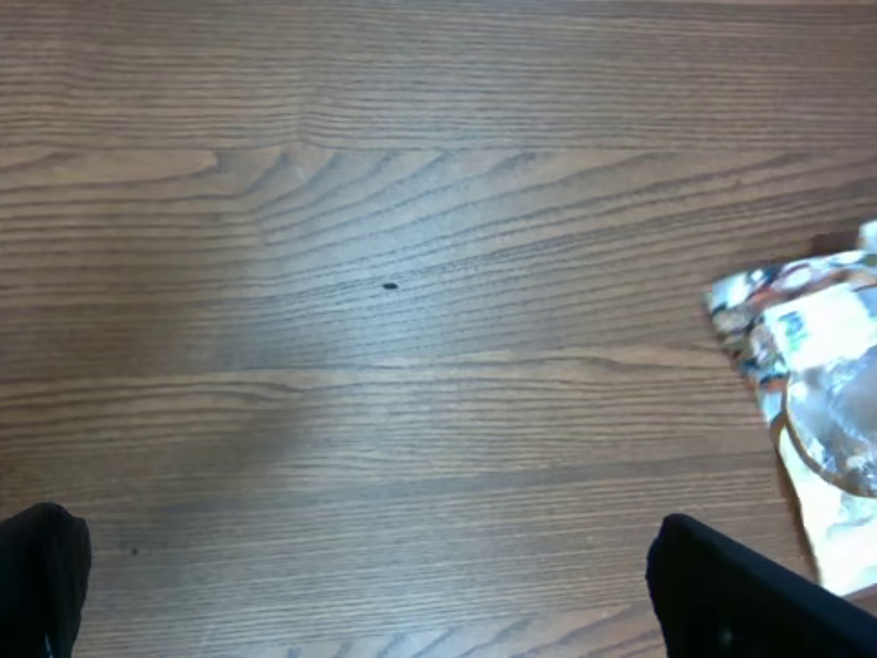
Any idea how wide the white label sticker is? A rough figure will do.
56 mm
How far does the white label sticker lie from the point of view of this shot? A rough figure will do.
350 mm
